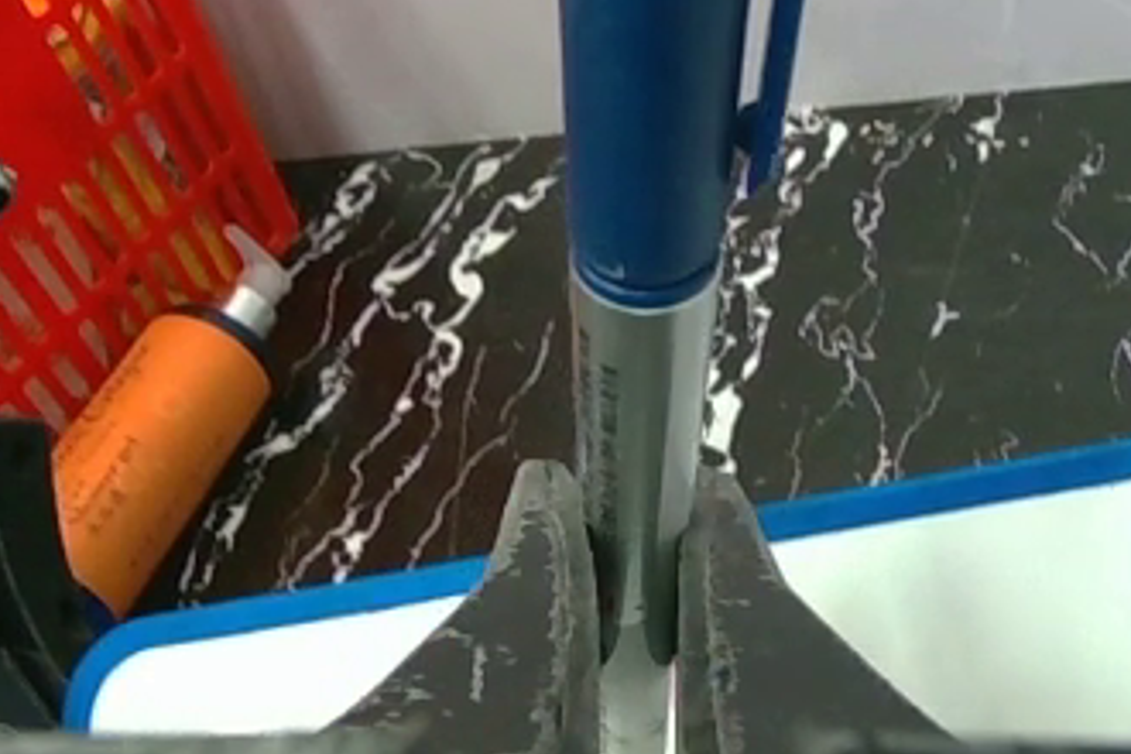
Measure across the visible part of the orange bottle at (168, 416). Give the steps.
True size: about 5.5 cm
Opposite edges: (110, 377), (229, 457)
Size in pixels = sqrt((229 - 110)^2 + (457 - 377)^2) = 143 px
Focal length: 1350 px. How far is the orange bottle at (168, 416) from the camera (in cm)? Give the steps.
Depth = focal length * true size / size in pixels = 1350 * 5.5 / 143 = 51.9 cm
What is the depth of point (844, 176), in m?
0.54
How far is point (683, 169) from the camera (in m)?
0.08
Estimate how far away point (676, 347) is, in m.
0.10
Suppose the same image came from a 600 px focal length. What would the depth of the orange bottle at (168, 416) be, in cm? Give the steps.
Depth = focal length * true size / size in pixels = 600 * 5.5 / 143 = 23.1 cm
